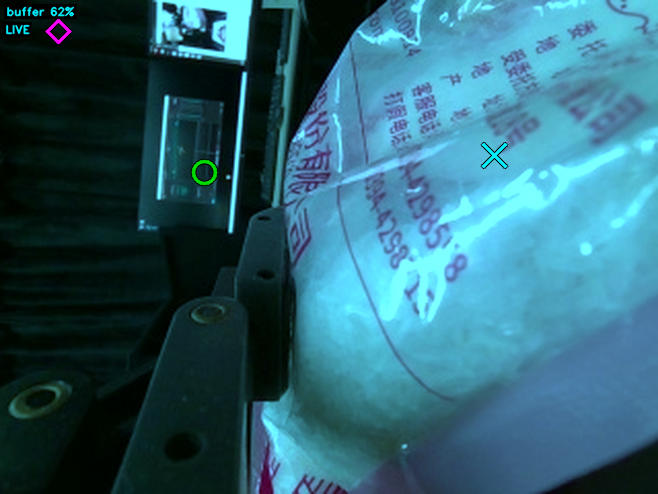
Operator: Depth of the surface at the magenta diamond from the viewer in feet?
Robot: Roughly 6.5 ft.
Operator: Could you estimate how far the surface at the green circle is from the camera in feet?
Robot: Roughly 5.6 ft.
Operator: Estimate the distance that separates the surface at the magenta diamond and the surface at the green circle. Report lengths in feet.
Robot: Roughly 3.5 ft.
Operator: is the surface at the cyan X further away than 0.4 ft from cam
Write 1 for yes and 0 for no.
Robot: 0
